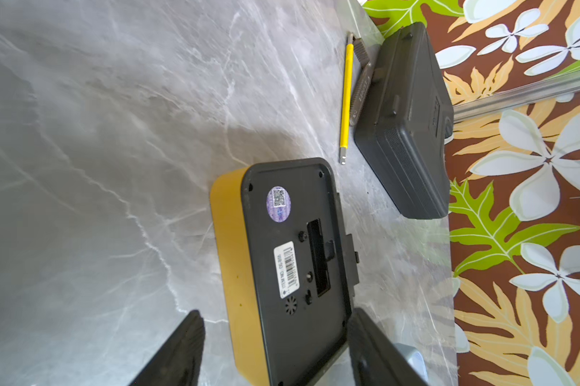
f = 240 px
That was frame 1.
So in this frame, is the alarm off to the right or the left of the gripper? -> right
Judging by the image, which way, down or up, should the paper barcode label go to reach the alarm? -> down
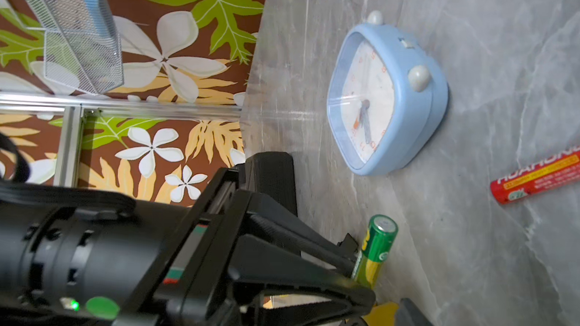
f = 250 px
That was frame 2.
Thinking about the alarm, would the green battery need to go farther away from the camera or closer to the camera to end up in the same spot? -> farther
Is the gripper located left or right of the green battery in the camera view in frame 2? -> left
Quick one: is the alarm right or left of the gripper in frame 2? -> right
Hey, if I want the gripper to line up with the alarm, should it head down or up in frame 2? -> up
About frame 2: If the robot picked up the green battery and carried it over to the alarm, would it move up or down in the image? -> up
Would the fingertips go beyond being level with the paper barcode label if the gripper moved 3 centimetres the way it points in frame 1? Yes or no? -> no
